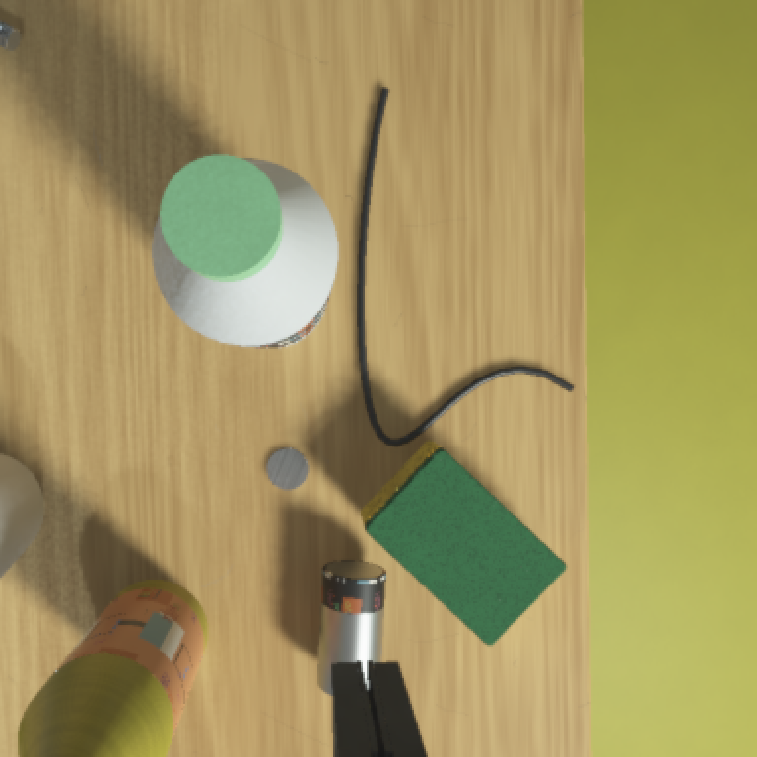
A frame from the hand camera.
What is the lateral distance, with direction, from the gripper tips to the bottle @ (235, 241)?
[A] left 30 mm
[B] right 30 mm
A

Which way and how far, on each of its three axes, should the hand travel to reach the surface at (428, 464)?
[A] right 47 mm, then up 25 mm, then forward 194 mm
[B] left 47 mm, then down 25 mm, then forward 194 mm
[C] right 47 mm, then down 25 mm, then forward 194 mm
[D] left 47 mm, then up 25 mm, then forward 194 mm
A

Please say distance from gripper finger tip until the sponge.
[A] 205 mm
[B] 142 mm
A

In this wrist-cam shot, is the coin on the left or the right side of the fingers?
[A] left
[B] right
A

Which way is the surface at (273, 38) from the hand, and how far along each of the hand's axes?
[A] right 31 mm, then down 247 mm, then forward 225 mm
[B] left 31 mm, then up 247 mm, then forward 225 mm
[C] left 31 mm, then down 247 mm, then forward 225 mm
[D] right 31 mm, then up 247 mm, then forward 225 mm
B

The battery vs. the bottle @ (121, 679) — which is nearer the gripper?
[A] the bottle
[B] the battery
A

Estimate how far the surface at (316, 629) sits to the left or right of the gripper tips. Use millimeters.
left 8 mm

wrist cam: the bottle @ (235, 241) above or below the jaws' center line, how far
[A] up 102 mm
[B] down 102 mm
A

